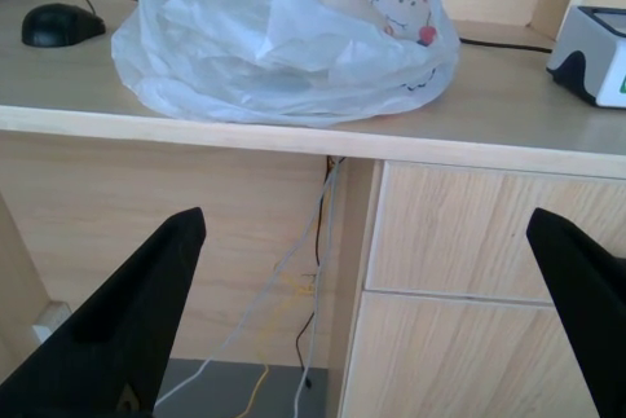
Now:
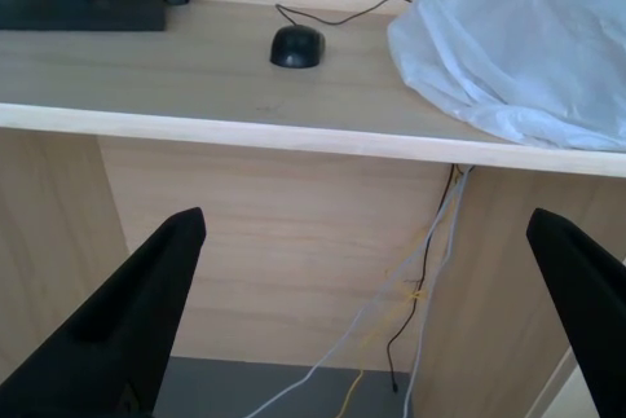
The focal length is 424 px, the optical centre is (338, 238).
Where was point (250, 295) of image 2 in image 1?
hidden
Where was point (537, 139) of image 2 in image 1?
[198, 113]
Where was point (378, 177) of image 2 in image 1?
[254, 169]
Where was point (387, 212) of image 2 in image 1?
[270, 205]
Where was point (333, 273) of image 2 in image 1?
[229, 267]
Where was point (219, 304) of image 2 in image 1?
hidden
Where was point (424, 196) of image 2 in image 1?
[303, 188]
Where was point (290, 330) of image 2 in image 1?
[200, 324]
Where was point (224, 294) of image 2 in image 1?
hidden
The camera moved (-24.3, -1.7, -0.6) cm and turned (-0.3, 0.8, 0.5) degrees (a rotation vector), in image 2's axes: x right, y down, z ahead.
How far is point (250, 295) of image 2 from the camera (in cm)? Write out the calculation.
Match in image 1: hidden, so can't triangulate
Depth by eye ≈ 100.4 cm
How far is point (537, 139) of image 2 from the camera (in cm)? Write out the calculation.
Match in image 1: (198, 113)
Lens distortion: small
Without the rotation = (198, 113) rotated by (0.3, -0.8, -0.5) degrees = (190, 111)
Disparity in x = 190 − 537 = -347 px
Pixels from centre = 190 − 338 = -148 px
Depth = (focal length × move right − pixels from centre × move ahead) ÷ disparity = (424 × (-24.3) − (-148) × (-0.6)) ÷ (-347) = (-10303.2 − 88.8) ÷ (-347) = -10392 ÷ (-347) = 29.9 cm
